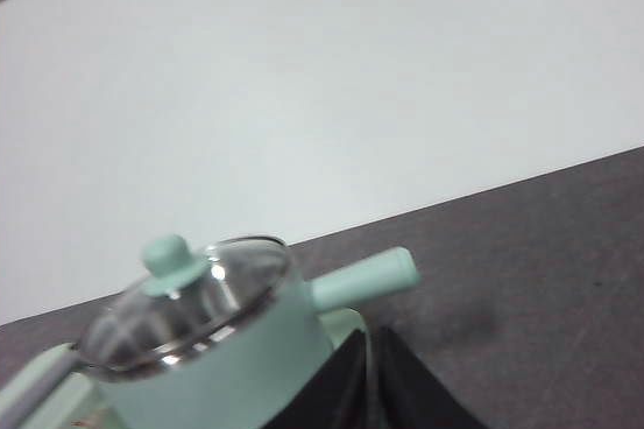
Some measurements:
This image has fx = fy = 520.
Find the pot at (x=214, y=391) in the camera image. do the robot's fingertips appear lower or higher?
higher

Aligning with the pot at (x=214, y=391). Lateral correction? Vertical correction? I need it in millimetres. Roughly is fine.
left: 95 mm, down: 142 mm

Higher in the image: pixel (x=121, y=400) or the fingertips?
the fingertips

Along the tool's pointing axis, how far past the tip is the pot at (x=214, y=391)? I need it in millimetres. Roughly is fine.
~158 mm

